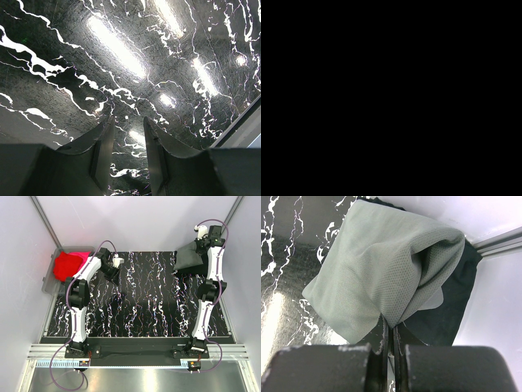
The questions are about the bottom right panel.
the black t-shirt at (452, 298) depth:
13 in.
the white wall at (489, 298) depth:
12 in.
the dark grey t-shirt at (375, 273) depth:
5 in.
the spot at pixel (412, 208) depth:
12 in.
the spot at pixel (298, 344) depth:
12 in.
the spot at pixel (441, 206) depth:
11 in.
